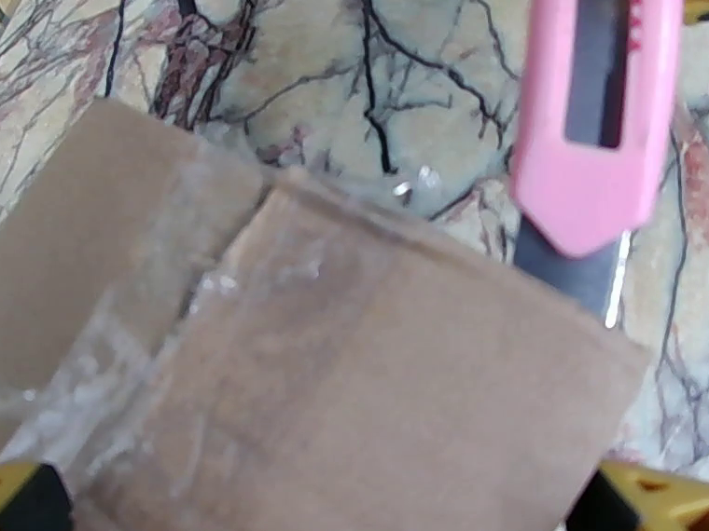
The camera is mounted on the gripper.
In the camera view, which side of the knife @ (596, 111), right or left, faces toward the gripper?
left
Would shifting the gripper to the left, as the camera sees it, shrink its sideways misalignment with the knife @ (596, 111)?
no
